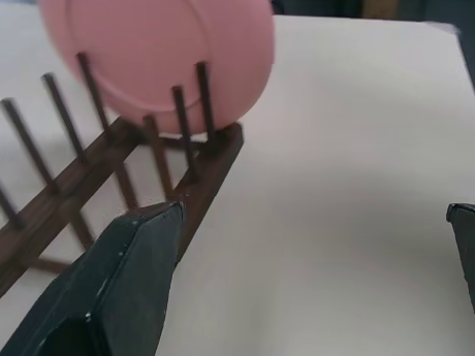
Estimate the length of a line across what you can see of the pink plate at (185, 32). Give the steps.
Actual span: about 17.1 cm
Edge pixels: (49, 32), (273, 32)
Span in the image = 273 - 49 = 224 px
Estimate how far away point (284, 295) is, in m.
0.246
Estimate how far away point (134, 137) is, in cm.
37.3
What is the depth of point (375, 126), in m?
0.384
